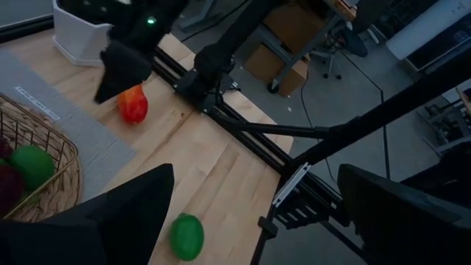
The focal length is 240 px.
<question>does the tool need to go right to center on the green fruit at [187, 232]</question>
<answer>no</answer>
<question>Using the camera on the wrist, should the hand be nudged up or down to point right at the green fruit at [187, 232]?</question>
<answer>down</answer>
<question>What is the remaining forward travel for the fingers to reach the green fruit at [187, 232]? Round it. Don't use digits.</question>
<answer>twenty-seven centimetres</answer>
